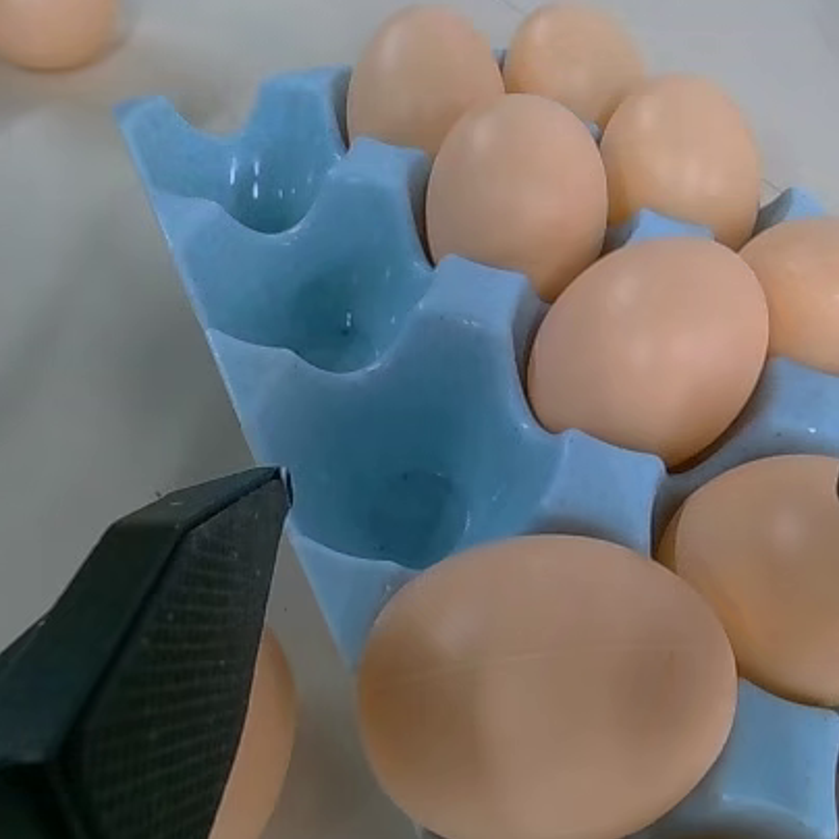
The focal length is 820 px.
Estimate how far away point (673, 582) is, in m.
0.108
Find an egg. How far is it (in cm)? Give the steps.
Position in the image: (547, 686)
Endpoints: (358, 695), (736, 695)
Apparent size = 736 − 358 = 378 px
Physical size ≈ 4.8 cm
Depth = focal length × physical size ÷ apparent size = 820 × 4.8 ÷ 378 = 10.4 cm
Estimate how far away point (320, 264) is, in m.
0.174
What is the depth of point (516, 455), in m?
0.143
